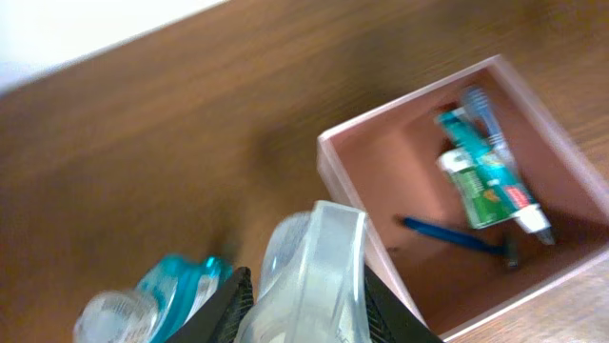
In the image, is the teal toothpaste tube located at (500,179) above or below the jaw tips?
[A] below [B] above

[B]

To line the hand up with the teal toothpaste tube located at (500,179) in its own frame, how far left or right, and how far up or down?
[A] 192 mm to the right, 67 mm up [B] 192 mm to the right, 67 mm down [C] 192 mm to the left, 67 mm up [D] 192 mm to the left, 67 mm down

[B]

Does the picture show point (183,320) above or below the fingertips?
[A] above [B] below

[B]

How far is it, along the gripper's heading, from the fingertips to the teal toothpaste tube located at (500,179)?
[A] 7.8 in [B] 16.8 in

[A]

